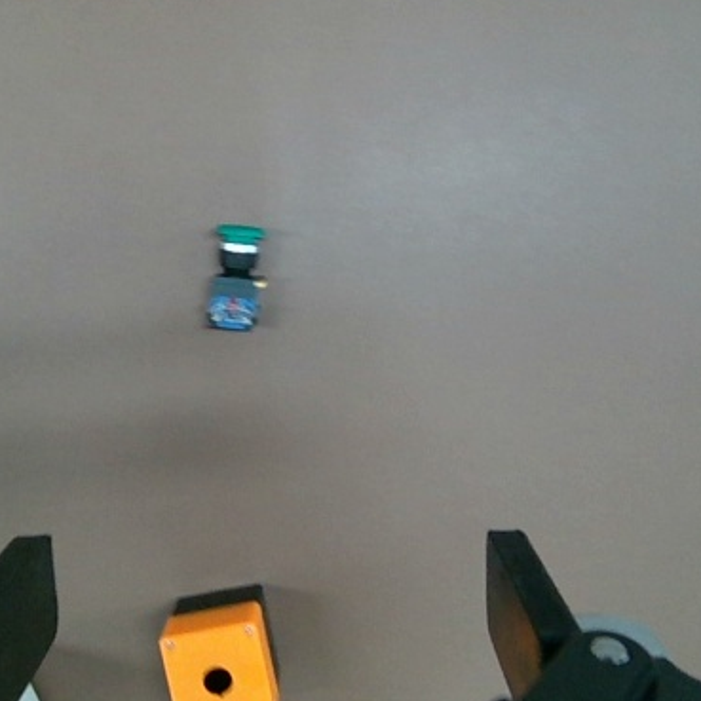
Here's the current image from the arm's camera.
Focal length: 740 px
How deep is the orange box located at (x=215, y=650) relative to the fingertips, in the gripper's pointing direction? No need to be exact. -> roughly 13 inches
left or right for the orange box -> left
